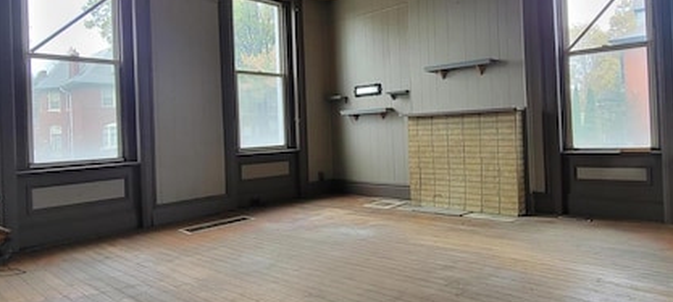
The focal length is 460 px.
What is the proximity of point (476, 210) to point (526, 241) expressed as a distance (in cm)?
144

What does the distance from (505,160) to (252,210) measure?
10.9ft

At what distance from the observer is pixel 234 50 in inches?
253

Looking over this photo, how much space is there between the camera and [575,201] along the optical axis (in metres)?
5.07

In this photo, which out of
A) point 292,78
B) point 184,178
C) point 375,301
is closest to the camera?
point 375,301

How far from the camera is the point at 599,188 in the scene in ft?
16.1

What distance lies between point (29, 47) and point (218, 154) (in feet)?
7.77

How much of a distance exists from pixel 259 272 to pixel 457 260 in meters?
1.52

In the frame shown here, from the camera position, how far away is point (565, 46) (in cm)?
504

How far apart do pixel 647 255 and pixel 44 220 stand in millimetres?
5382

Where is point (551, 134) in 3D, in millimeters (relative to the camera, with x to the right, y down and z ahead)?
(2455, -188, 5141)

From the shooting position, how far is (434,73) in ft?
19.9

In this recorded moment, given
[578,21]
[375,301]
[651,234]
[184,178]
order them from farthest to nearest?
1. [184,178]
2. [578,21]
3. [651,234]
4. [375,301]

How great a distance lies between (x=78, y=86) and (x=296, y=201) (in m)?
3.27

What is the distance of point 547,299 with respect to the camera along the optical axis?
2685 millimetres

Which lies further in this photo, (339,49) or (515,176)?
(339,49)

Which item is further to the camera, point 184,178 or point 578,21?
point 184,178

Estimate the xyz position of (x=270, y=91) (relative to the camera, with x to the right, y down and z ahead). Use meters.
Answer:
(-0.99, -0.91, 6.95)

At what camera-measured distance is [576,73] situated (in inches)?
197

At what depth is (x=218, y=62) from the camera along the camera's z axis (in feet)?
20.1

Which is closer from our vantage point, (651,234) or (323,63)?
(651,234)

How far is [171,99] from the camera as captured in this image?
5.69 m

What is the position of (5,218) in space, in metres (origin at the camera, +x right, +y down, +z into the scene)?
(-3.06, 0.62, 4.45)
